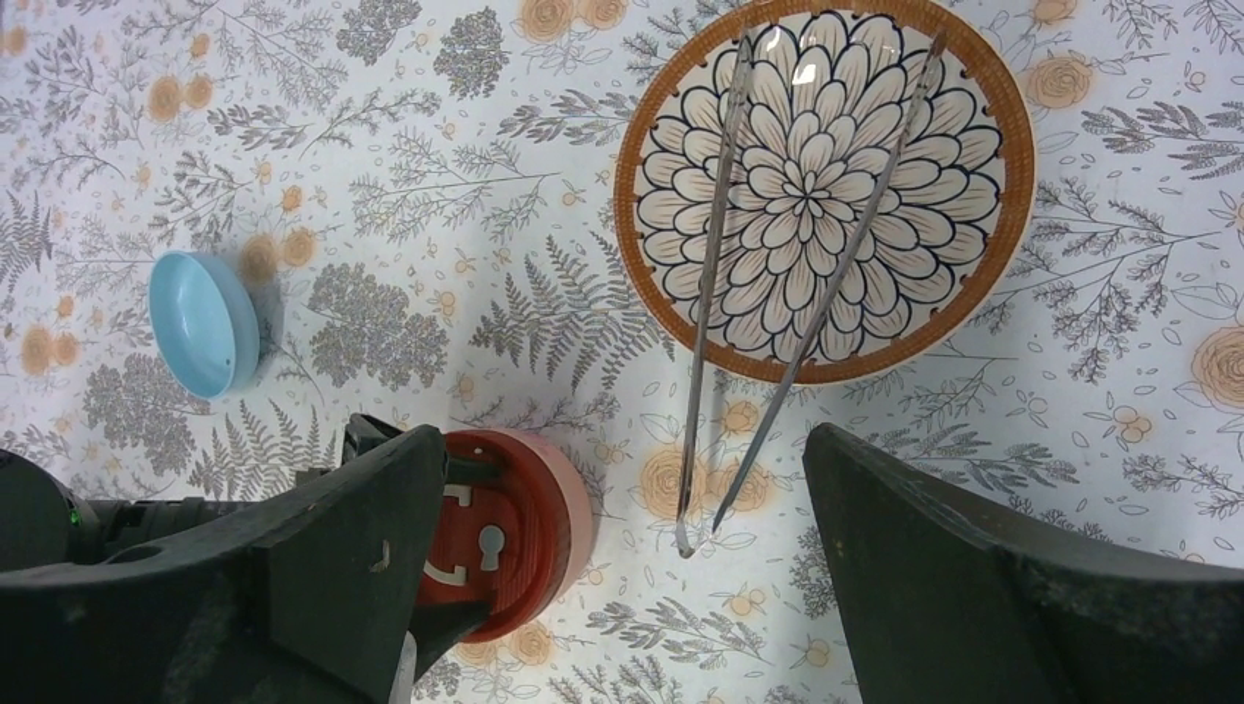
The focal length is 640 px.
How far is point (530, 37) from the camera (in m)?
0.417
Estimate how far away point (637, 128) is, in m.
0.351
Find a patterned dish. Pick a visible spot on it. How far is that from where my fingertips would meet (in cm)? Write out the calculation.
Where the fingertips would meet: pixel (624, 437), depth ≈ 14.9 cm
Patterned dish: pixel (839, 57), depth ≈ 33.6 cm
Ahead = object depth - fingertip depth = 33.6 - 14.9 = 18.7 cm
Right of the fingertips ≈ 11.4 cm
Down from the fingertips ≈ -17.9 cm
Distance = sqrt(ahead^2 + right^2 + down^2) = sqrt(18.7^2 + 11.4^2 + (-17.9)^2) = 28.3 cm
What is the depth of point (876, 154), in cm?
33.4
